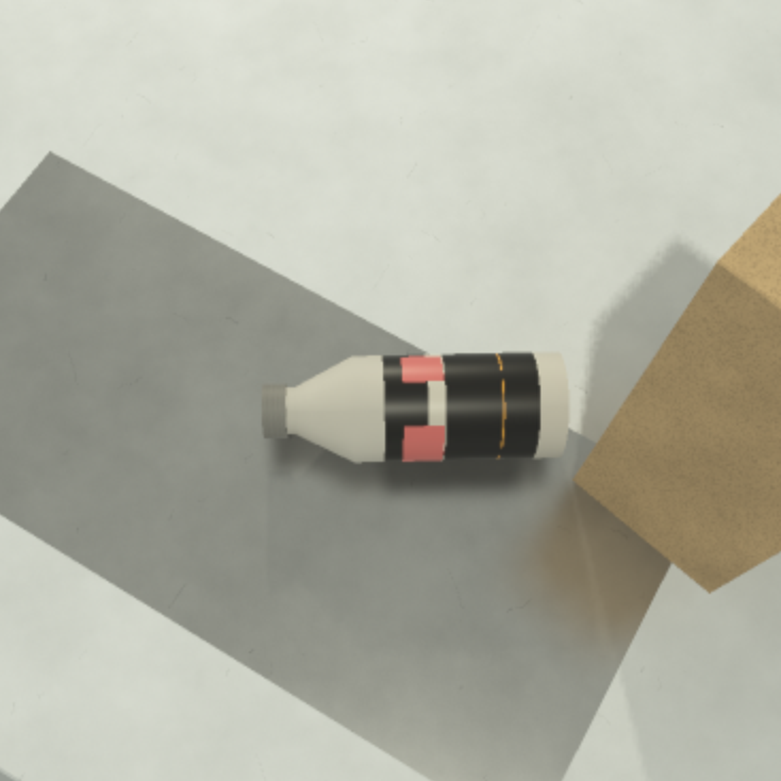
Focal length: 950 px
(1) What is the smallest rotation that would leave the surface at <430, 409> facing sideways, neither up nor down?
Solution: 65°.
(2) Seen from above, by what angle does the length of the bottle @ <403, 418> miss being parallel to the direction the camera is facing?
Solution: 84°.
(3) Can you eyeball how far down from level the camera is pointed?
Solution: 66°.
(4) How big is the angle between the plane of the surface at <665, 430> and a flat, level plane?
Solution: 90°.
